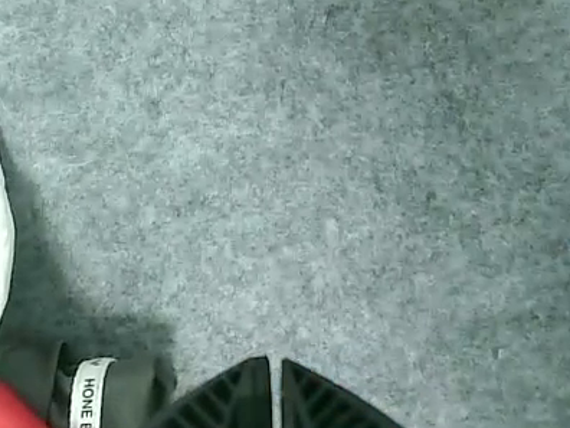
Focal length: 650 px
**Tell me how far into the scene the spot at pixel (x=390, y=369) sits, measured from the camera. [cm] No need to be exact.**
23cm

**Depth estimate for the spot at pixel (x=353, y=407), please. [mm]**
112mm

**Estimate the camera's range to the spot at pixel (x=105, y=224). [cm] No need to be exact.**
22cm

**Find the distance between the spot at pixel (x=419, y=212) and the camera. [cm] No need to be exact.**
22cm

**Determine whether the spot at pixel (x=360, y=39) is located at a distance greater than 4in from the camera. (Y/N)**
Y

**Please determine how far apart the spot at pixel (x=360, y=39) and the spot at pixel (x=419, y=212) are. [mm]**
58mm

